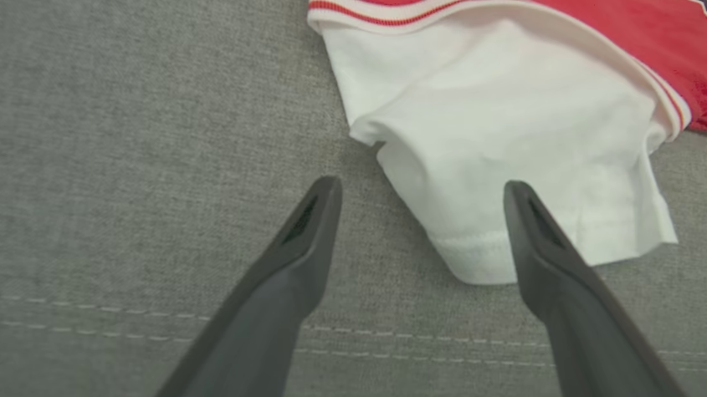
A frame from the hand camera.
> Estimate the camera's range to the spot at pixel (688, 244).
0.144 m
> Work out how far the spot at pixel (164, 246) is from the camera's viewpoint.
0.120 m
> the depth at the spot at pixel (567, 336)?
0.066 m
